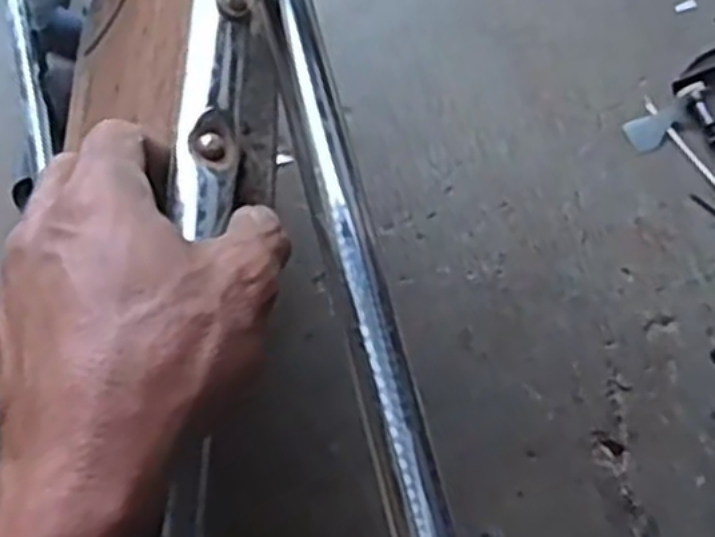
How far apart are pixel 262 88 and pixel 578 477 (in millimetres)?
410

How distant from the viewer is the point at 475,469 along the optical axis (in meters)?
0.671

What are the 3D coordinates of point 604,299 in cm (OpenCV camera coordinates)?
(18.3, 2.3, 69.6)

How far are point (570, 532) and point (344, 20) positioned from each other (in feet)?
1.414

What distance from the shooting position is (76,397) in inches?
10.06

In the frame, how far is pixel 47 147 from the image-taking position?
74.2 centimetres

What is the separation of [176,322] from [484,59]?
54.3cm

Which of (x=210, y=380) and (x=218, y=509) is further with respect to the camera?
(x=218, y=509)

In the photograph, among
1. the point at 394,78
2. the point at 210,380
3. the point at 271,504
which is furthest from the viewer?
the point at 394,78

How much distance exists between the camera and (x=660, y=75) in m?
0.731

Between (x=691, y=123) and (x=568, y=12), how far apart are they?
0.136 metres

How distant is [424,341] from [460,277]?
57mm

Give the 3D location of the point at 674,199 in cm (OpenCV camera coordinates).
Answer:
(24.2, -5.3, 71.1)

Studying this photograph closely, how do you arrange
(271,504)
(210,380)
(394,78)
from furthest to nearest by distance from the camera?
(394,78), (271,504), (210,380)

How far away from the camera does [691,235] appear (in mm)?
704

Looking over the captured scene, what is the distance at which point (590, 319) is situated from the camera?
693mm

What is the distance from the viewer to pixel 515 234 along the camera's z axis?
0.714 metres

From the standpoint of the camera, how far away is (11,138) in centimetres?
76.3

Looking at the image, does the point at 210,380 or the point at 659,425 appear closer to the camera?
the point at 210,380

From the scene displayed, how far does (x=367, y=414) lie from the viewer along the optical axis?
0.335 m

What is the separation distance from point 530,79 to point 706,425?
0.963 ft

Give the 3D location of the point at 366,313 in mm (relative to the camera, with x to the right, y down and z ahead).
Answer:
(3, 16, 339)
